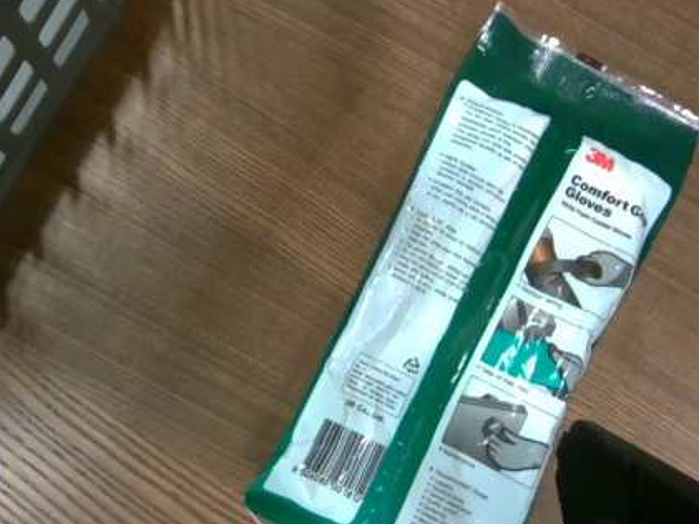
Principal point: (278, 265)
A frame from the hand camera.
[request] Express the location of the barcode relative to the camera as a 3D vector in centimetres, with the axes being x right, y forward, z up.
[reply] (3.3, 26.8, -9.6)
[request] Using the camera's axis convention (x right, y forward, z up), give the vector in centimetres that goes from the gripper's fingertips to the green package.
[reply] (6.2, 17.5, -7.4)
